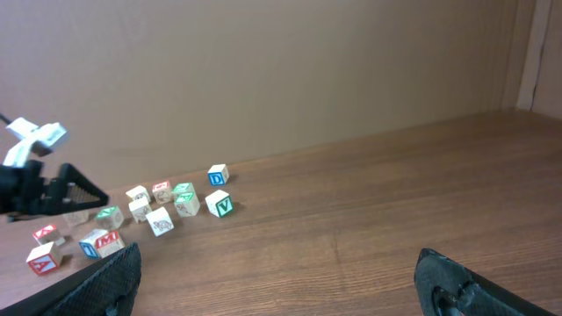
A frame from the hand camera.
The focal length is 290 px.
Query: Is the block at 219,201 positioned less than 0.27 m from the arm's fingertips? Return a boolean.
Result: False
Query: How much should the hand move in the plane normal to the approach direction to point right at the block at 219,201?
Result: Left 0.093 m; down 0.177 m
